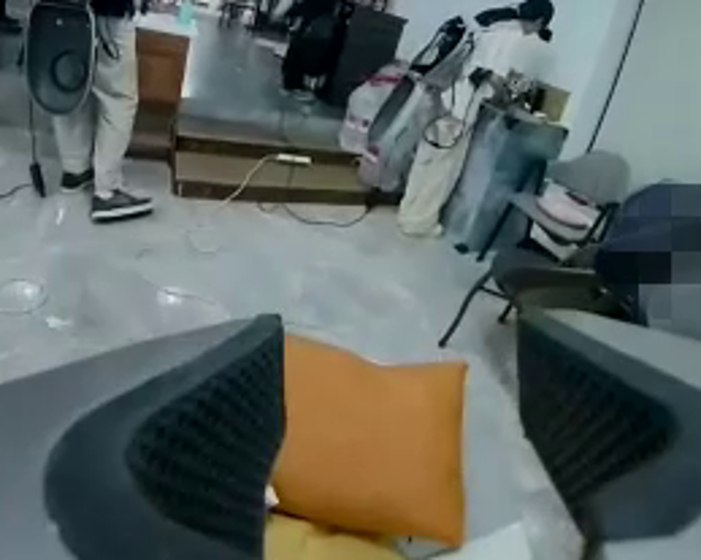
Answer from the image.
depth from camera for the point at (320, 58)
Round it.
Roughly 263 cm.
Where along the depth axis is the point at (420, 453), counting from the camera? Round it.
Roughly 82 cm.
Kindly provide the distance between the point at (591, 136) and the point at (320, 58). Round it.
Roughly 195 cm.
